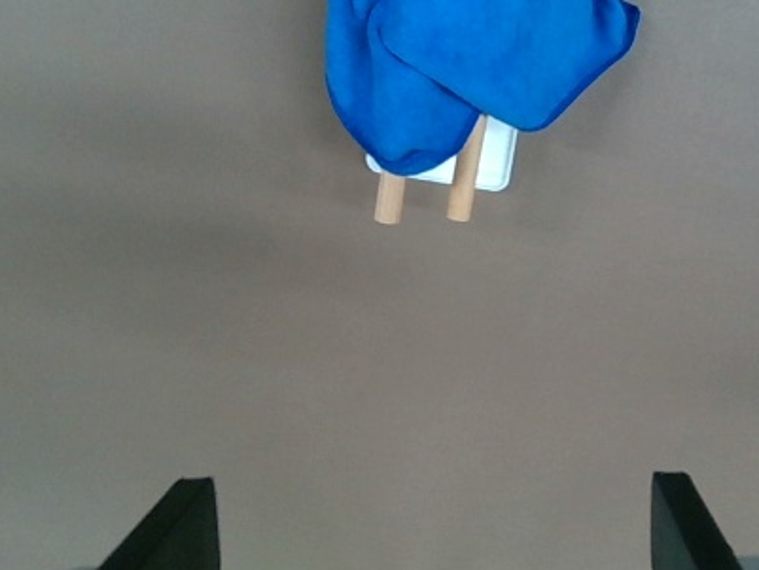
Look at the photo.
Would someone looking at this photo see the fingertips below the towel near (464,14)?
yes
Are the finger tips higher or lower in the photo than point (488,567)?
higher
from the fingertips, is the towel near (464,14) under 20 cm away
no
